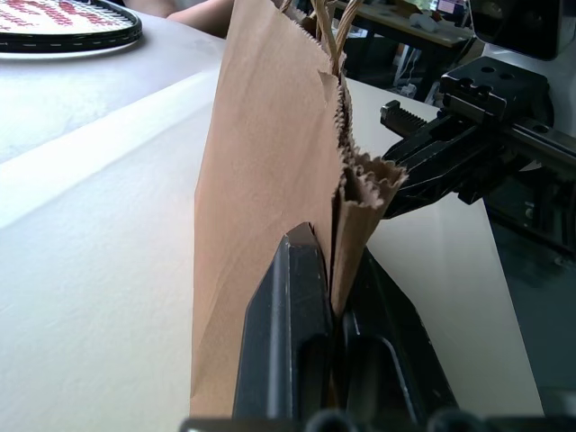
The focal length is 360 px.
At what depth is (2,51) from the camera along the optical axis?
0.356m

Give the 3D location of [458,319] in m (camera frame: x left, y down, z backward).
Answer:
(-0.108, 0.066, -0.222)

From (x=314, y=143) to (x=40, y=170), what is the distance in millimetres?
237

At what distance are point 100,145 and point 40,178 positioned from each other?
60mm

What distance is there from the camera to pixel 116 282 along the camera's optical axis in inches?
7.48

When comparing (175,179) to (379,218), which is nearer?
(379,218)

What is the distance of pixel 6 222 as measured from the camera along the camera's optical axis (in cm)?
20.1

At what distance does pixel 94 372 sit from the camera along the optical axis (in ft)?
0.501

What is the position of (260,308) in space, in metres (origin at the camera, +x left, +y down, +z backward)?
(0.005, 0.017, -0.064)

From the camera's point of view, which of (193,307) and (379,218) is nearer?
(379,218)

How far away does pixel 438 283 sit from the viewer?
0.802ft

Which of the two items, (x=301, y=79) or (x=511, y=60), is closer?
(x=301, y=79)

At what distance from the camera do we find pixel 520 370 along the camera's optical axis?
202mm

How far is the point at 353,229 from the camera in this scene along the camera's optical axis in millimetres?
64

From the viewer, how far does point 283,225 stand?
0.344ft

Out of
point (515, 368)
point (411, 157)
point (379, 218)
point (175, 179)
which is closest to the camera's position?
point (379, 218)

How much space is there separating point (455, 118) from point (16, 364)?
22.1 cm

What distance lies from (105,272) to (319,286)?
168 millimetres

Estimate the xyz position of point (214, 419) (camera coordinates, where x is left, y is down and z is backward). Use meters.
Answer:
(0.010, 0.026, -0.045)

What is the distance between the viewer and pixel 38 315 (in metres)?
0.165

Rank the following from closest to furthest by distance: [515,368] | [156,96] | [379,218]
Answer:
[379,218], [515,368], [156,96]

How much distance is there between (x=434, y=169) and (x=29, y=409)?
7.39 inches

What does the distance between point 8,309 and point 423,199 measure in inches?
7.74
